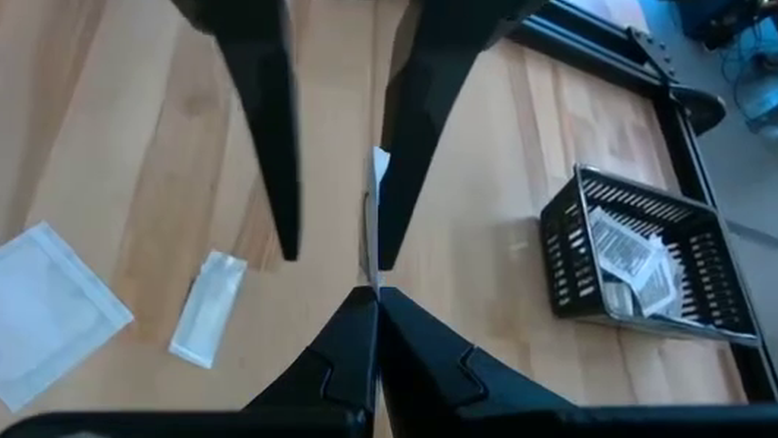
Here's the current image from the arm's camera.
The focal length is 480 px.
> If the centre marker had to be moved to sit on the printed white square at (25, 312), should the marker go right or left? Return JSON.
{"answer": "left"}
> Splitting the image with a vertical line between the small white packet at (214, 292) and the printed white square, is the printed white square in the left or right part? Return JSON.
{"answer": "left"}
> Which border of the image, right or left, is nearer to the small white packet at (214, 292)? Return JSON.
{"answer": "left"}
